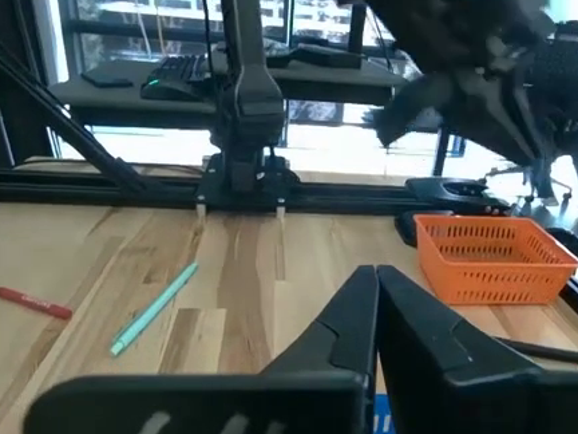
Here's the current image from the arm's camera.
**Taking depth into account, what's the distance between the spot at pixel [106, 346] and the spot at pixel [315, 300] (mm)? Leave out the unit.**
183

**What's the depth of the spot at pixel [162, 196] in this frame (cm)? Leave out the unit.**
59.6

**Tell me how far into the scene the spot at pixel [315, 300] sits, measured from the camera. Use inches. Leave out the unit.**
16.8

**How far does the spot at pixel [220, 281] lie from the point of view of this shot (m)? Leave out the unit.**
0.449

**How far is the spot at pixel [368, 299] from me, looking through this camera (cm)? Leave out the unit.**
8.2

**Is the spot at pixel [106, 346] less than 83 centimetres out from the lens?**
Yes.

